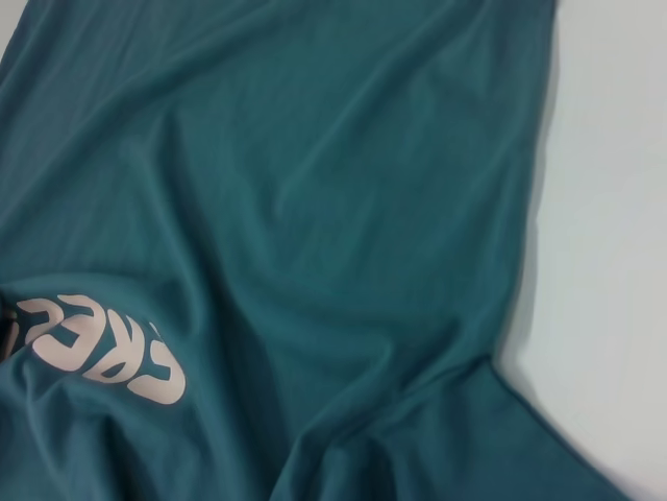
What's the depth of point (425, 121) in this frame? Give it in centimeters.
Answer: About 30.2 centimeters.
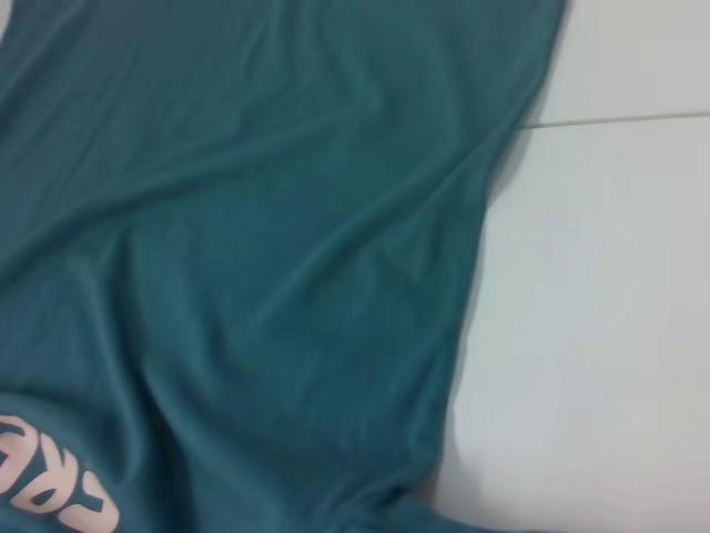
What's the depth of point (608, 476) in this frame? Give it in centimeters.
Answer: About 27.8 centimeters.
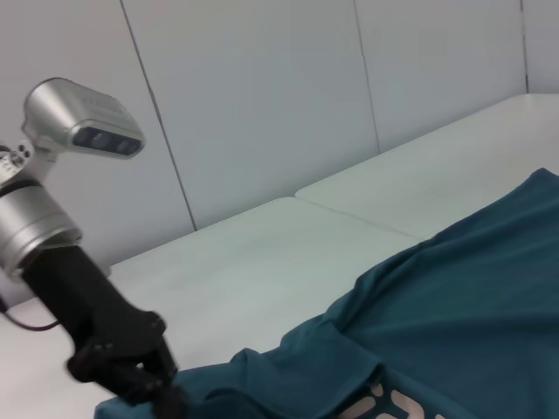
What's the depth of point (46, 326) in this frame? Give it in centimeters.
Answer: About 69.3 centimeters.
